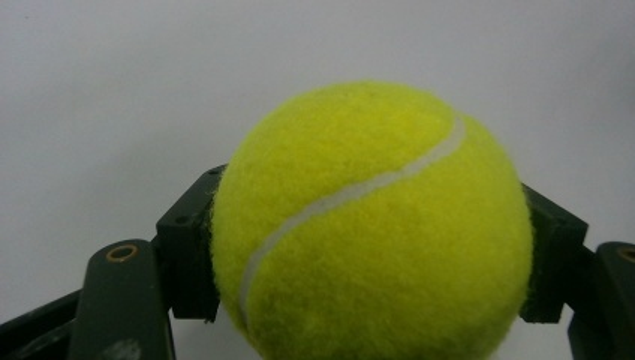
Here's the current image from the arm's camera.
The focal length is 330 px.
Report the depth value at the spot at pixel (541, 282). Give it in cm. Answer: Approx. 7.5cm
What distance is the spot at pixel (523, 180) from the camera at, in cm? Answer: Approx. 18.0cm
What depth would a depth sensor at the camera report for the ball at (370, 225), in cm? Answer: Approx. 4.9cm
Would you say the spot at pixel (117, 122) lies more than 10cm from where the camera is? Yes or no? Answer: Yes
Let me know the depth of the spot at pixel (38, 305). Give it in cm. Answer: Approx. 11.9cm
Find the depth of the spot at pixel (337, 36). Give it in cm. Answer: Approx. 18.6cm
Compare the spot at pixel (614, 236) with the spot at pixel (195, 242): which one is closer to the camera? Answer: The spot at pixel (195, 242)
